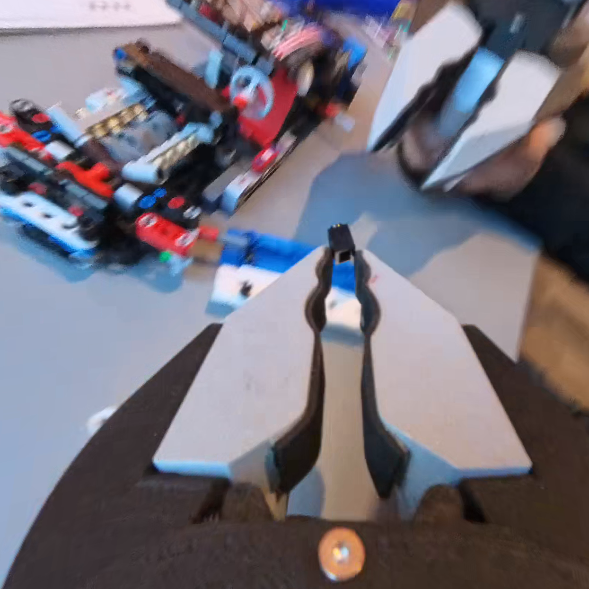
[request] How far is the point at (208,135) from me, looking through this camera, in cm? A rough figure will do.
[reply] Maybe 19cm.
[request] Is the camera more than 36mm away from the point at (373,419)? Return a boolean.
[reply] true
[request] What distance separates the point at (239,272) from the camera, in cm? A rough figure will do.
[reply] Its depth is about 19cm.
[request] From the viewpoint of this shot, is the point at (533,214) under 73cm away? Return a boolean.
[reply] true
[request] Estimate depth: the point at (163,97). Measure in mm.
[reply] 192mm, roughly.
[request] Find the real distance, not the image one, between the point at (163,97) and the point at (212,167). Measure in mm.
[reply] The distance is about 39mm.
